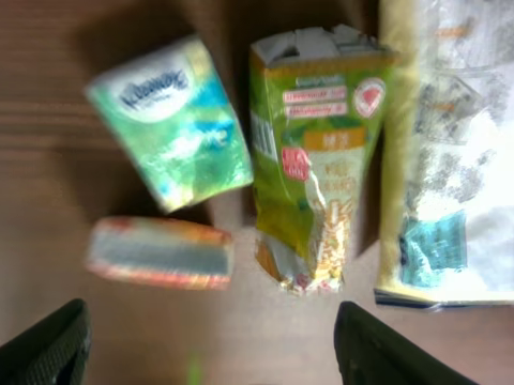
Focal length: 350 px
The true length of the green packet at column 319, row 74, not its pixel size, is 5.0 in.
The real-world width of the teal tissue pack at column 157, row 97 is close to 2.2 in.
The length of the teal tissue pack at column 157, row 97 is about 3.1 in.
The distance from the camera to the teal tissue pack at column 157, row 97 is 6.1 in.
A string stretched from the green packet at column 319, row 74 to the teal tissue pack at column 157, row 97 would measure 2.7 in.
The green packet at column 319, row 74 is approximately 2.2 in in width.
